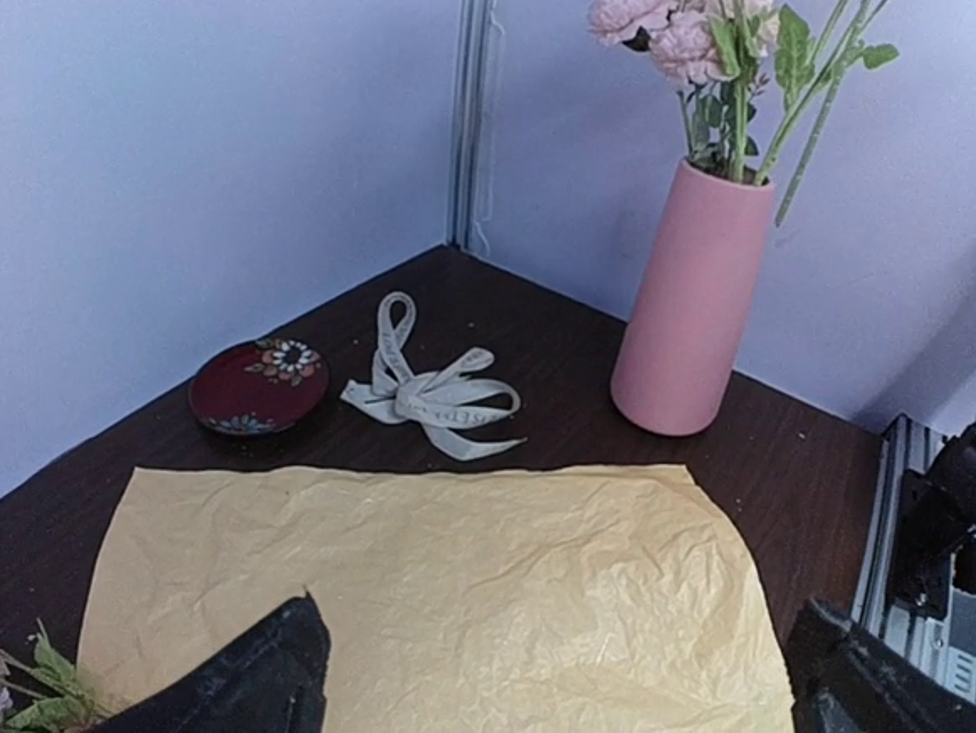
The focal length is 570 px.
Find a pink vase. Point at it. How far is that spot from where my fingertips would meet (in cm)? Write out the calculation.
Where the fingertips would meet: pixel (558, 639), depth ≈ 9.3 cm
Pink vase: pixel (692, 305), depth ≈ 49.4 cm
Ahead = object depth - fingertip depth = 49.4 - 9.3 = 40.1 cm
Right of the fingertips ≈ 12.4 cm
Down from the fingertips ≈ -9.0 cm
Total distance = sqrt(ahead^2 + right^2 + down^2) = sqrt(40.1^2 + 12.4^2 + (-9.0)^2) = 42.9 cm
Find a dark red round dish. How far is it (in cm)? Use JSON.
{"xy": [259, 387], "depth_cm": 55.2}
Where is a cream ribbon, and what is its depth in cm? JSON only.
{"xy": [434, 397], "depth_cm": 56.5}
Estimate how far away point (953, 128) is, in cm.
48.7
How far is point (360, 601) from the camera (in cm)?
38.4
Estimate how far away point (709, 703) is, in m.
0.346
